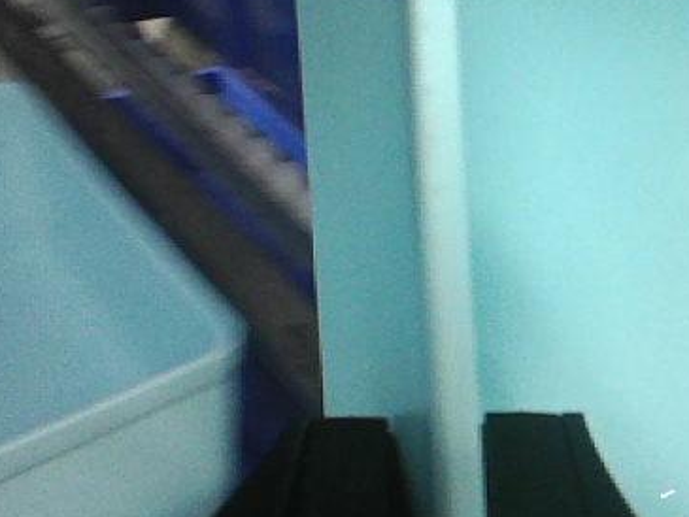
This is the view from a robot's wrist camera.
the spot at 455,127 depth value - 0.104 m
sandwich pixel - no sandwich in this image
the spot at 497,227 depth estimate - 0.189 m
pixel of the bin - 386,82
